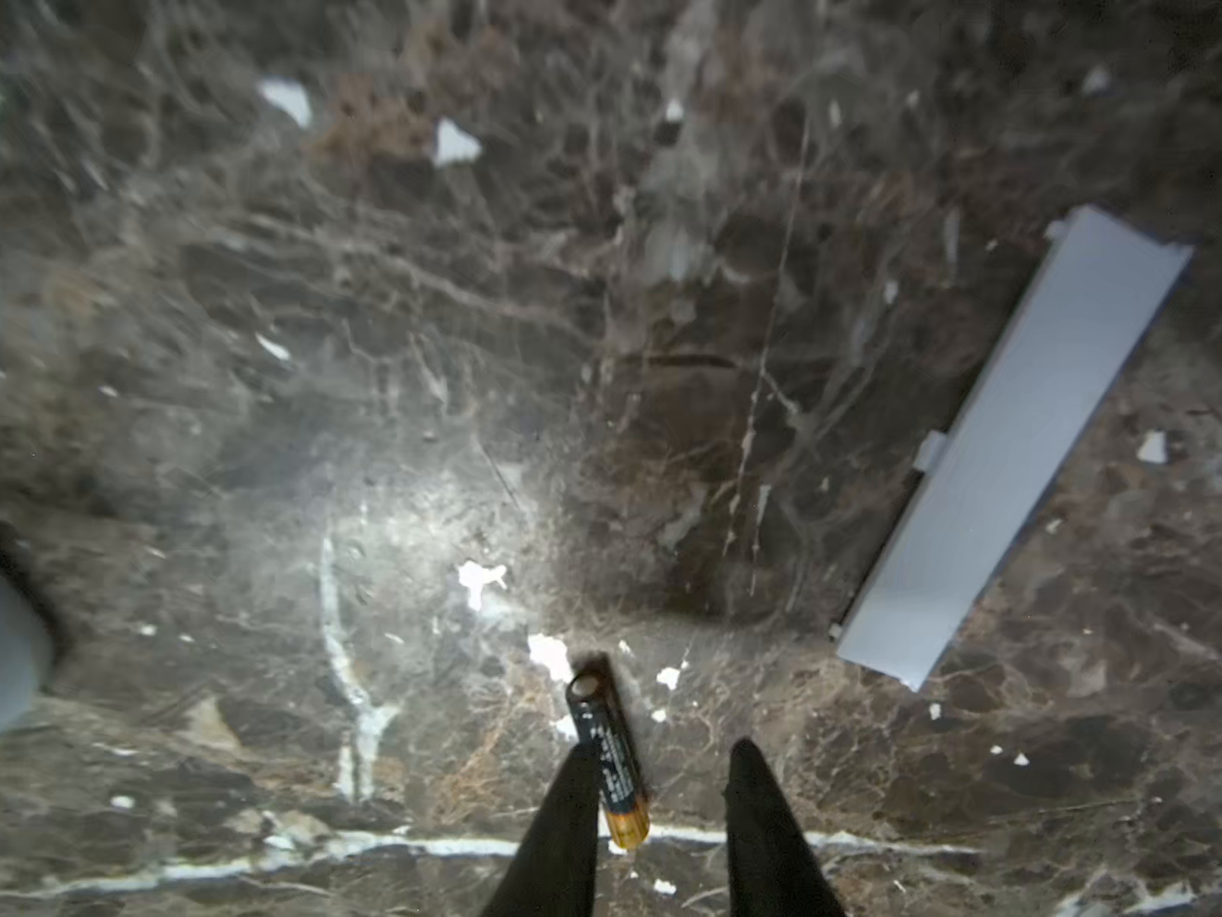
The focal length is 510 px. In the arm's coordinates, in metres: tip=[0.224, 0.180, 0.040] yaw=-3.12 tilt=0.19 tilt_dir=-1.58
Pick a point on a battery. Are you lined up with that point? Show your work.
Battery: at (592, 698)
Going straight down, the gripper lands at: (661, 665)
Offset right in the picture ≈ -0.016 m
Offset up in the picture ≈ -0.005 m
Picture right, in the arm's axes = (cos(yaw), sin(yaw)) = (cos(-3.12), sin(-3.12)) = (-1.000, -0.022)
Picture up, in the arm's axes = (-sin(yaw), cos(yaw)) = (0.022, -1.000)
Move = offset right × picture right + offset up × picture up = -0.016 × (-1.000, -0.022) + (-0.005) × (0.022, -1.000) = (0.016, 0.005) m
Goal = tip + move = (0.224, 0.180) + (0.016, 0.005) = (0.240, 0.185) m
Distance to move = √(0.016² + 0.005²) = 0.017 m
Lined up (within 0.02 m)? 0.017 < 0.02, so yes
